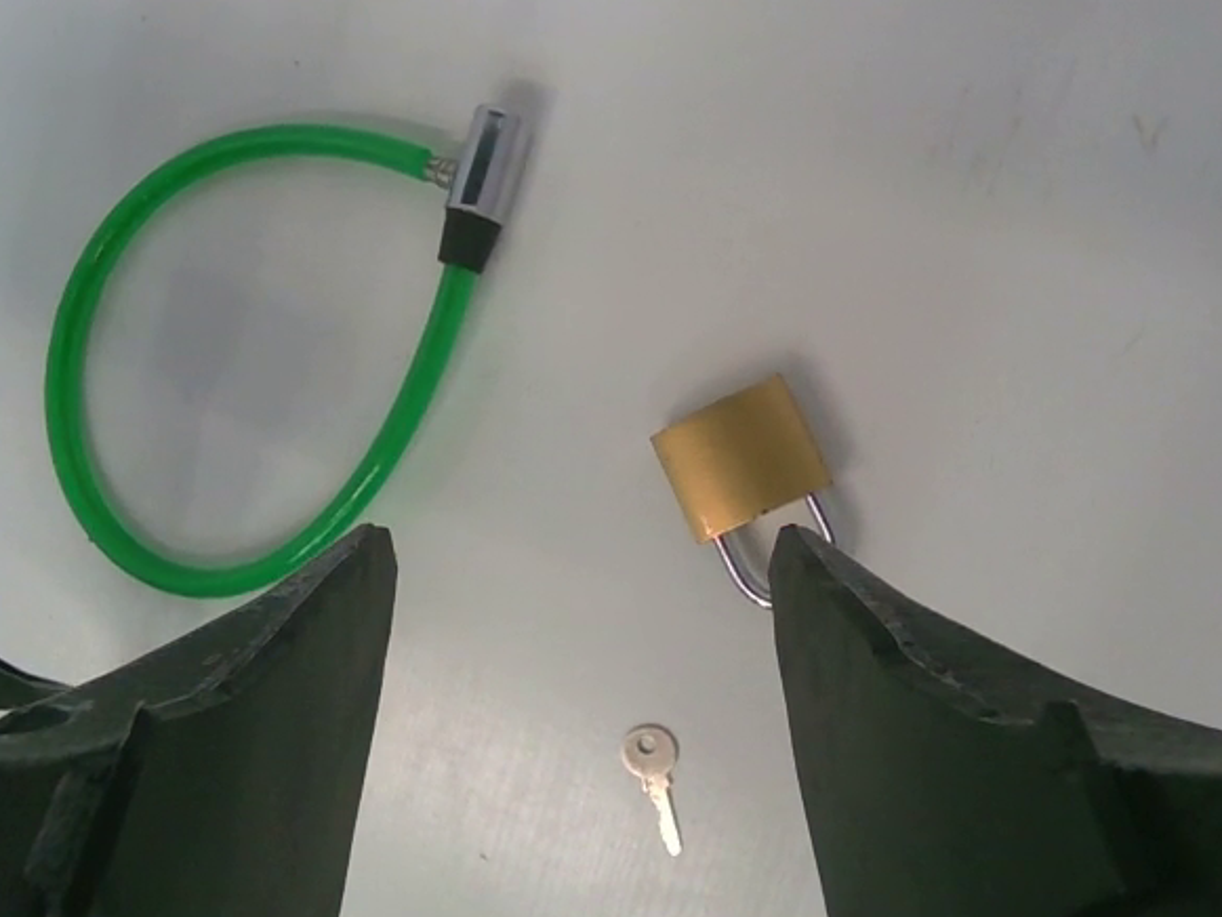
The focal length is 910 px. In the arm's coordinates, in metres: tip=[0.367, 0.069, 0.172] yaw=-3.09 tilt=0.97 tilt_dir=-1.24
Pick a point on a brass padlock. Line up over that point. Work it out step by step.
Brass padlock: at (739, 451)
Going straight down, the gripper lands at: (772, 503)
Error right in the image ≈ -0.007 m
Error up in the image ≈ 0.017 m
Image right, in the arm's axes = (cos(yaw), sin(yaw)) = (cos(-3.09), sin(-3.09)) = (-0.999, -0.052)
Image up, in the arm's axes = (-sin(yaw), cos(yaw)) = (0.052, -0.999)
Move = error right * image right + error up * image up = -0.007 * (-0.999, -0.052) + 0.017 * (0.052, -0.999) = (0.008, -0.017) m
Target = tip + move = (0.367, 0.069) + (0.008, -0.017) = (0.375, 0.052) m
Distance to move = sqrt(0.008^2 + (-0.017)^2) = 0.019 m
Lined up before the move (within 0.02 m)? 0.019 < 0.02, so yes
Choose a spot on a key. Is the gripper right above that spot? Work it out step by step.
Key: at (650, 749)
Going straight down, the gripper lands at: (772, 503)
Error right in the image ≈ -0.042 m
Error up in the image ≈ -0.086 m
Image right, in the arm's axes = (cos(yaw), sin(yaw)) = (cos(-3.09), sin(-3.09)) = (-0.999, -0.052)
Image up, in the arm's axes = (-sin(yaw), cos(yaw)) = (0.052, -0.999)
Move = error right * image right + error up * image up = -0.042 * (-0.999, -0.052) + (-0.086) * (0.052, -0.999) = (0.037, 0.088) m
Target = tip + move = (0.367, 0.069) + (0.037, 0.088) = (0.404, 0.157) m
Distance to move = sqrt(0.037^2 + 0.088^2) = 0.095 m
Lined up (within 0.02 m)? 0.095 >= 0.02, so no
